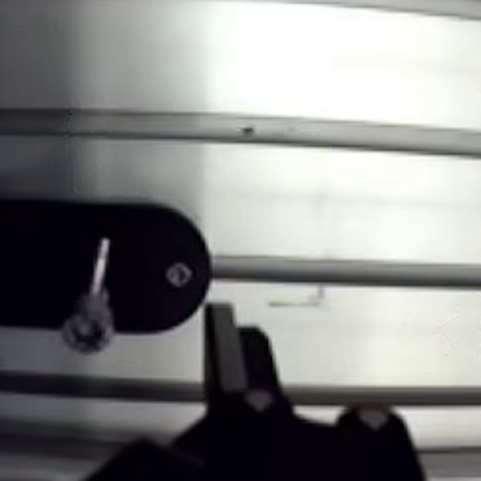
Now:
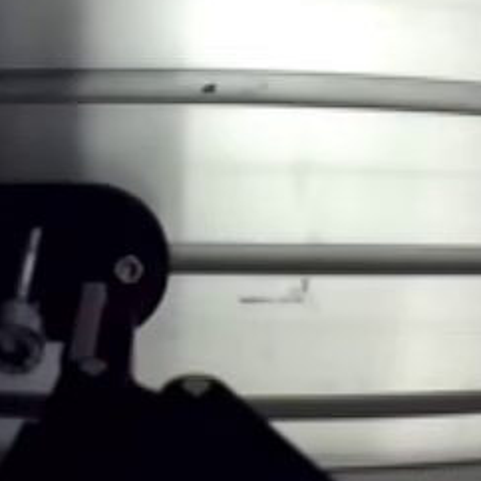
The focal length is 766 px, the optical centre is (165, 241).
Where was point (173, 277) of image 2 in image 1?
[214, 282]
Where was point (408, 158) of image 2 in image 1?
[410, 191]
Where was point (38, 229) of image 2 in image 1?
[107, 240]
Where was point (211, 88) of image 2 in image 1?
[250, 130]
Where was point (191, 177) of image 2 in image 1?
[231, 203]
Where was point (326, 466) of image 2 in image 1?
hidden
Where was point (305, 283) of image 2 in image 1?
[321, 291]
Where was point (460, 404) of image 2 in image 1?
[452, 399]
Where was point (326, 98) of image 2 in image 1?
[343, 140]
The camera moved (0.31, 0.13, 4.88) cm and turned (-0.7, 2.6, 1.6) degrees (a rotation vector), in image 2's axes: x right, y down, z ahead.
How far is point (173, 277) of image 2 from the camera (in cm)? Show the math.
Same point in image 1: (214, 282)
Lens distortion: small
Without the rotation = (214, 282) rotated by (0.7, -2.6, -1.6) degrees = (180, 272)
Parallax in x = 180 - 173 = 7 px, too small to triangulate
Estimated depth ≈ 22.3 cm
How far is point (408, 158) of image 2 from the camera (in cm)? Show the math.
Same point in image 1: (410, 191)
Lens distortion: too large to triangulate
Estimated depth ≈ 21.3 cm
